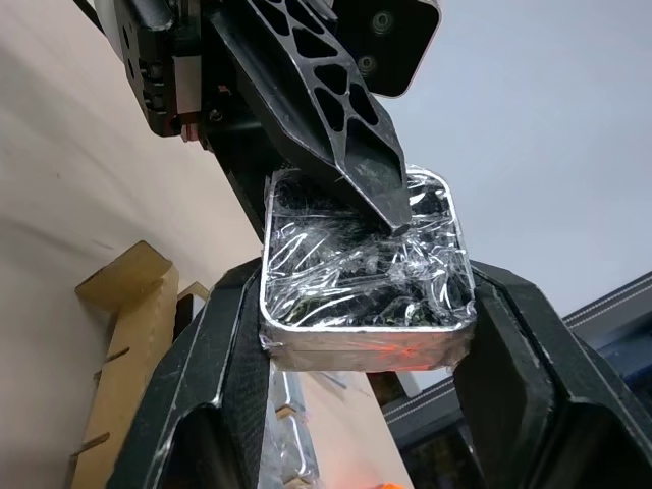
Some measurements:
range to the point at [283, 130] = 3.4 in.
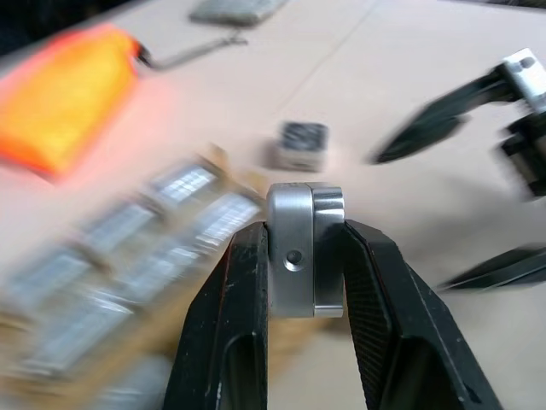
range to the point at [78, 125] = 12.1 in.
